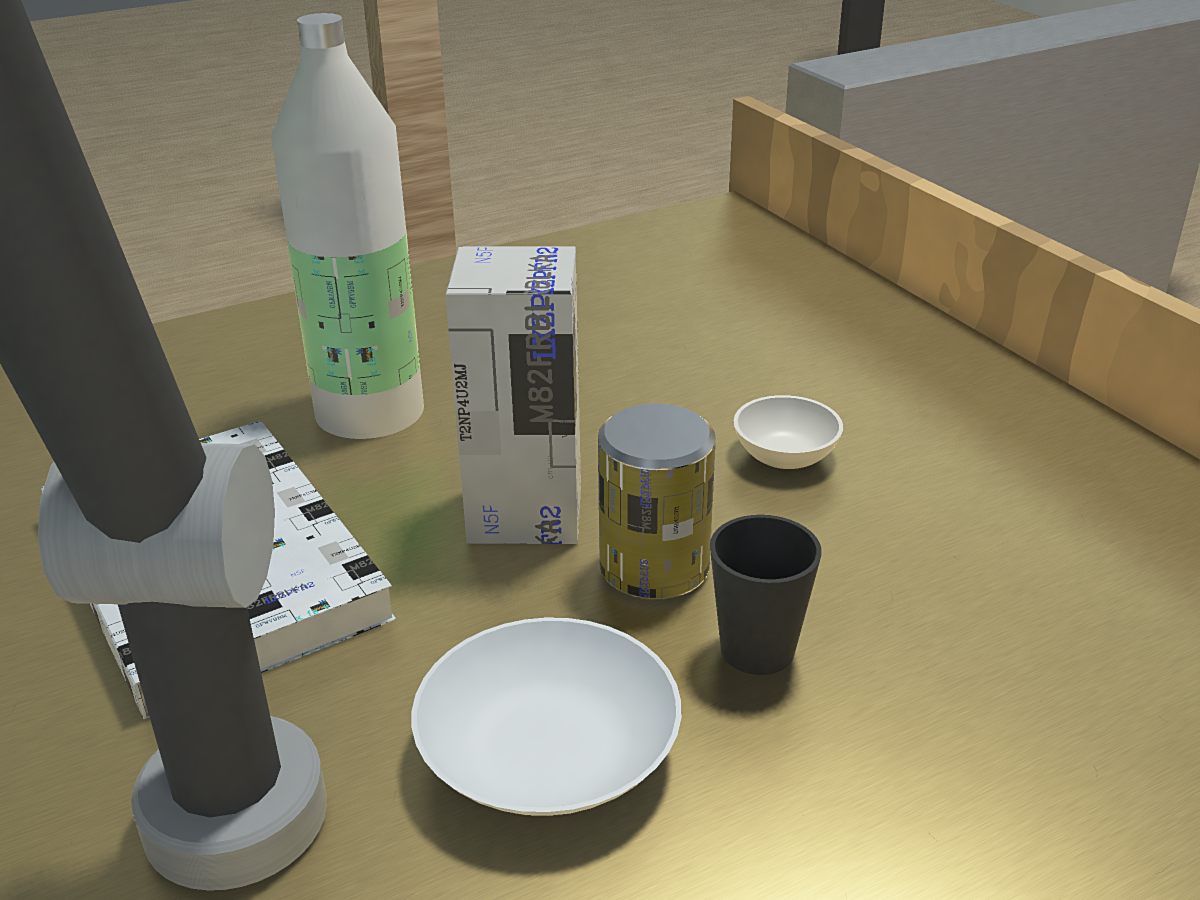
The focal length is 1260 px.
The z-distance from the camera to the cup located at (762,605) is 73 centimeters.
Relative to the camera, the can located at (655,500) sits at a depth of 78 centimeters.
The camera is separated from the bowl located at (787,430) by 98 centimeters.
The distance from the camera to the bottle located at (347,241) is 90 centimeters.
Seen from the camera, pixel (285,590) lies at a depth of 79 centimeters.
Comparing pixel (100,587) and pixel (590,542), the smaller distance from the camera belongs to pixel (100,587).
